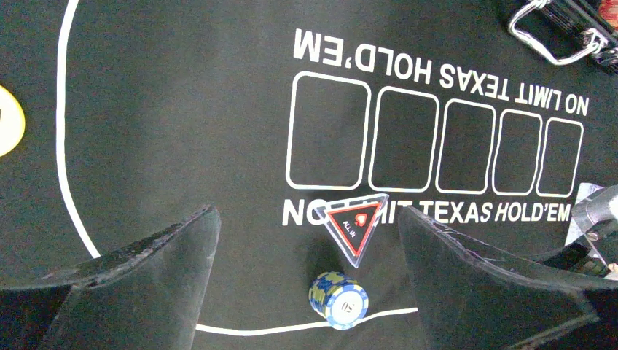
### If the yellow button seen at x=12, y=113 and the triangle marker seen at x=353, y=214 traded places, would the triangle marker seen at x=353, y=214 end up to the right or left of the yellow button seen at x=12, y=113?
Left.

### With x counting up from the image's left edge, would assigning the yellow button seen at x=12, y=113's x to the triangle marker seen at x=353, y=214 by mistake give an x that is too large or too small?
Too small.

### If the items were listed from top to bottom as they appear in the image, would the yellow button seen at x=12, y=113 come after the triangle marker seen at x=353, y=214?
No.

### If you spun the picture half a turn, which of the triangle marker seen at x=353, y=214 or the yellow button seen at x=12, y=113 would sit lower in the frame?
The yellow button.

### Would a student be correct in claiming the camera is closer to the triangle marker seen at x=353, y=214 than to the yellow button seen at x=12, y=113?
No.

